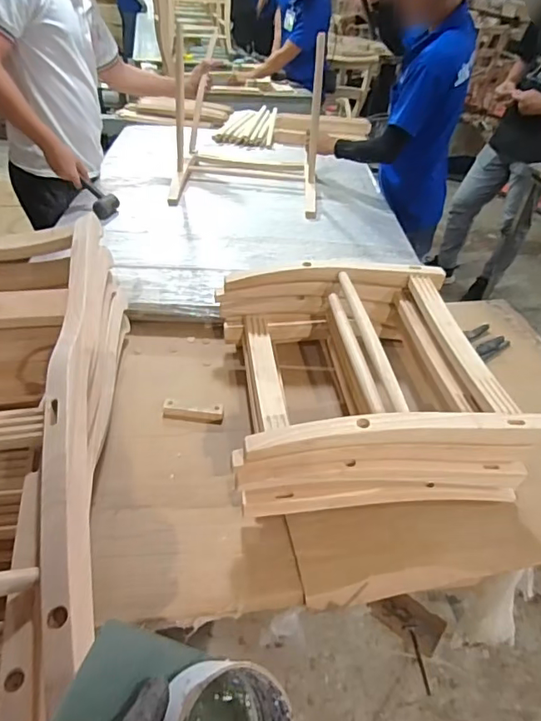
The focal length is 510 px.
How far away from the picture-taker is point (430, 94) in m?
1.540

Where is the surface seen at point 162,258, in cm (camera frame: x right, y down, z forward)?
(-28.3, -26.8, 134.8)

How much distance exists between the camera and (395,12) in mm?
1831

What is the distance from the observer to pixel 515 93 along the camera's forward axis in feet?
7.836

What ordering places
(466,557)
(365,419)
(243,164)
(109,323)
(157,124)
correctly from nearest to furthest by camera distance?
1. (365,419)
2. (466,557)
3. (109,323)
4. (243,164)
5. (157,124)

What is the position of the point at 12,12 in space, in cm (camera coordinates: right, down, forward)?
(-70.4, -95.2, 140.4)

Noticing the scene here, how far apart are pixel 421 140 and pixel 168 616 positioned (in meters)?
1.632

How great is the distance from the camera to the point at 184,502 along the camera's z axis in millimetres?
852

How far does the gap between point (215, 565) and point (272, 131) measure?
2097mm

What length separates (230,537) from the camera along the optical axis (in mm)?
801

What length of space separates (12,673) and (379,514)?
55.1cm

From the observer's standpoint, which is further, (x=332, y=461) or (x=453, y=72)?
(x=453, y=72)

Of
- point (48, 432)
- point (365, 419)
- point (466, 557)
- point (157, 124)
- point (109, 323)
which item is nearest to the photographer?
point (48, 432)

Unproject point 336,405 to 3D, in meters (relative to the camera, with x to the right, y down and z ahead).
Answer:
(0.133, 0.091, 1.031)

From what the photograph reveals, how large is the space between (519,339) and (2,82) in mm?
1541

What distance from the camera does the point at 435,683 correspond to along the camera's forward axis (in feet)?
4.390

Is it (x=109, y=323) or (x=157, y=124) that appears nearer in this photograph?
(x=109, y=323)

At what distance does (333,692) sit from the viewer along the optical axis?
1303mm

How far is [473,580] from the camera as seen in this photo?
799 millimetres

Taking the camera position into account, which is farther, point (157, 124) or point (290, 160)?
point (157, 124)

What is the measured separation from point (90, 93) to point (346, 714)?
1946mm

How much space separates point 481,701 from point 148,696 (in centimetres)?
135.0

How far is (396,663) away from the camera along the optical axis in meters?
1.366
